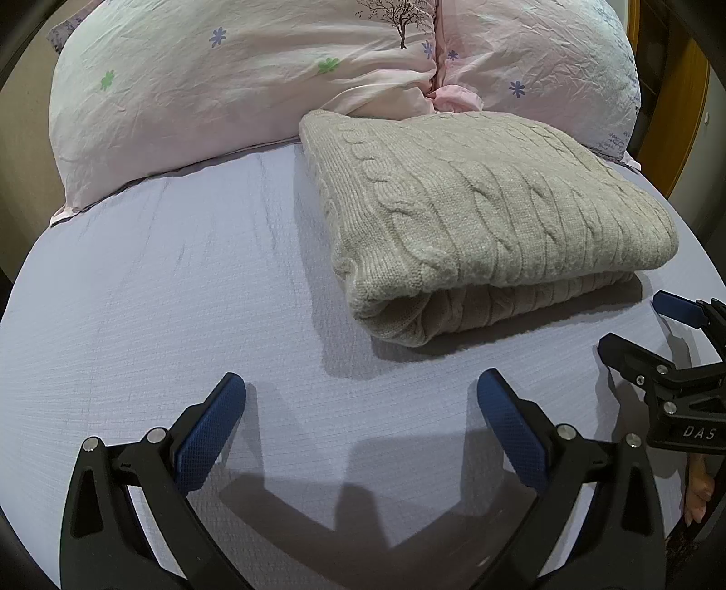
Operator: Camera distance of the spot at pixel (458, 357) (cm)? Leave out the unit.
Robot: 10.7
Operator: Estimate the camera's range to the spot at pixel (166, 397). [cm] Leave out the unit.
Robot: 9.3
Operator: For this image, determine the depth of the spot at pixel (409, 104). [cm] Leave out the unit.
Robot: 23.4
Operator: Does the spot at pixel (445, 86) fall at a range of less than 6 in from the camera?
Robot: No
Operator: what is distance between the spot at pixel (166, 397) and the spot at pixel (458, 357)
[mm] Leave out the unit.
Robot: 125
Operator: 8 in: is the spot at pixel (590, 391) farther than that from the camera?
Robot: No
